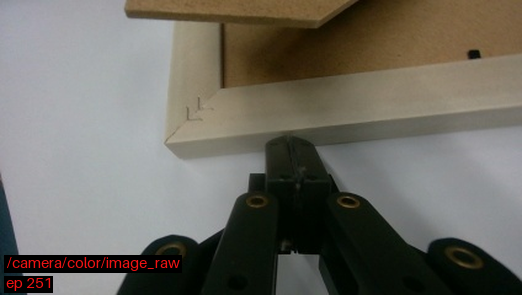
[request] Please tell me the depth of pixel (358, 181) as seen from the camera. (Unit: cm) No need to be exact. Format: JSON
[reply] {"result_cm": 13}
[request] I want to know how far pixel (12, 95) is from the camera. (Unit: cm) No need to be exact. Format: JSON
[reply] {"result_cm": 19}
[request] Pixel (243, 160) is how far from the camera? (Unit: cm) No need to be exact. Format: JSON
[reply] {"result_cm": 14}
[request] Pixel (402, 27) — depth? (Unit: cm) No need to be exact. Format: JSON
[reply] {"result_cm": 16}
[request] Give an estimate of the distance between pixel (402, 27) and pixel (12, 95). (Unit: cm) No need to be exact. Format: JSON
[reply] {"result_cm": 26}
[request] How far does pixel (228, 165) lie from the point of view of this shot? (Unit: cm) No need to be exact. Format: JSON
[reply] {"result_cm": 14}
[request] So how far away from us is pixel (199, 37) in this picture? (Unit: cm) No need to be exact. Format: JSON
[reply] {"result_cm": 17}
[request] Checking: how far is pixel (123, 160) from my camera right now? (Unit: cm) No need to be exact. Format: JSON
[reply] {"result_cm": 16}
